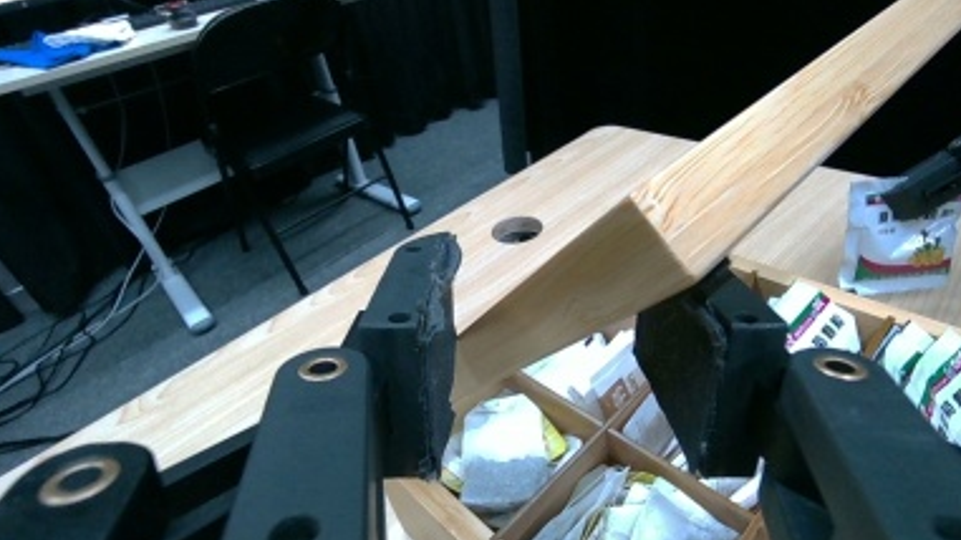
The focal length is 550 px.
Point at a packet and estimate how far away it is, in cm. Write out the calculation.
Position in the image: (896, 251)
Edge pixels: (849, 232), (954, 247)
Apparent size = sqrt((954 - 849)^2 + (247 - 232)^2) = 106 px
Actual size: about 7.2 cm
Depth = focal length * actual size / apparent size = 550 * 7.2 / 106 = 37.4 cm
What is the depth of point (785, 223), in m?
0.47
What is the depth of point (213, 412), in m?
0.39
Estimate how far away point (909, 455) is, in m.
0.06
